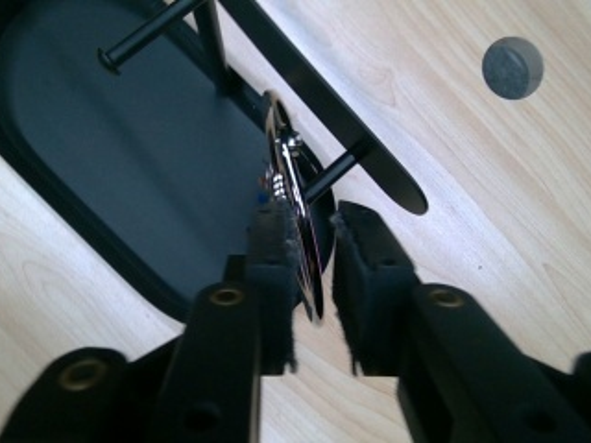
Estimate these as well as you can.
> What's the depth to the surface at (x=540, y=126)?
A: 0.556m
B: 0.328m
C: 0.194m
B
> Could you estimate how far the surface at (x=207, y=336) is from the camera?
A: 0.064m
B: 0.139m
A
> Judging from the image, how far is the surface at (x=567, y=78) from the surface at (x=222, y=215)?
A: 0.094m
B: 0.297m
C: 0.167m
B
> Depth to the surface at (x=396, y=327), please.
A: 0.116m
B: 0.081m
C: 0.057m
B
